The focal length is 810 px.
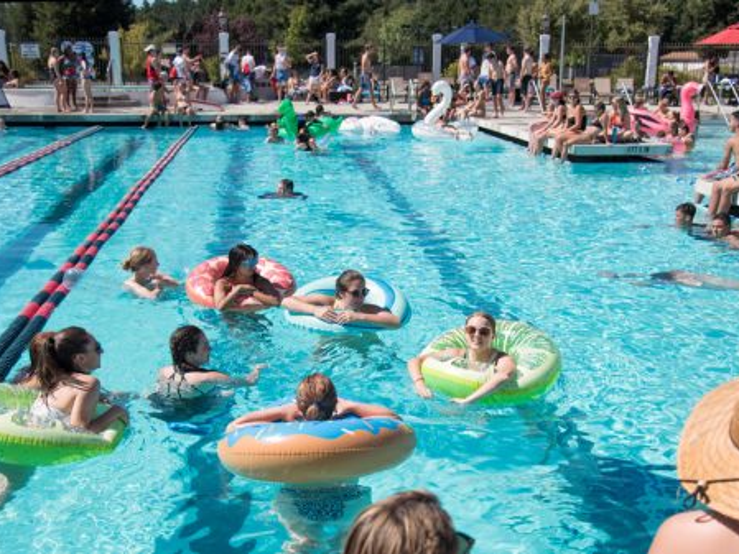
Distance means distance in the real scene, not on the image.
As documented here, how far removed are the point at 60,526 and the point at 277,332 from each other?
2486 millimetres

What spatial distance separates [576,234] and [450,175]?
4.36 meters

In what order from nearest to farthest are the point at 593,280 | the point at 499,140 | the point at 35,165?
the point at 593,280 → the point at 35,165 → the point at 499,140

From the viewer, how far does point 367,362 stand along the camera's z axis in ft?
18.0

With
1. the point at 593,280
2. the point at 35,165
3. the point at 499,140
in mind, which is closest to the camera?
the point at 593,280

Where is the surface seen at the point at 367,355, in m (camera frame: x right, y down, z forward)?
(-0.01, 0.54, 5.58)

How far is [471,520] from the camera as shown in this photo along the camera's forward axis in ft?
12.4

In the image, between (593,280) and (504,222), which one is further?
(504,222)

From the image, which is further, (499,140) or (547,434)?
(499,140)

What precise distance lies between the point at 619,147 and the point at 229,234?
7.76 m

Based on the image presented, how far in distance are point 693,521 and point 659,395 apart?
11.0ft

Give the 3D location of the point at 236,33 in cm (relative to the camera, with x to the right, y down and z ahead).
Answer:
(-829, -1518, 5084)

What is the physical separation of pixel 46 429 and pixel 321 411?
51.6 inches

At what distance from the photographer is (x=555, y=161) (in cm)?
1408

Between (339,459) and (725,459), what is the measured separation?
1832 mm

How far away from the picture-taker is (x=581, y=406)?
485 cm

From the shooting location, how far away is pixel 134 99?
22444 millimetres

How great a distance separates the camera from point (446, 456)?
170 inches

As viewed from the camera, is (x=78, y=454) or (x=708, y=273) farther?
(x=708, y=273)

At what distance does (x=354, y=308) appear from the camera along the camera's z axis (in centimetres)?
550

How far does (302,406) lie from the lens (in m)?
3.62

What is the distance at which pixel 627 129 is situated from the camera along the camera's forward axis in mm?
14634

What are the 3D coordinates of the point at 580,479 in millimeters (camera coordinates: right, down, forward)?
(1071, 1029, 4068)
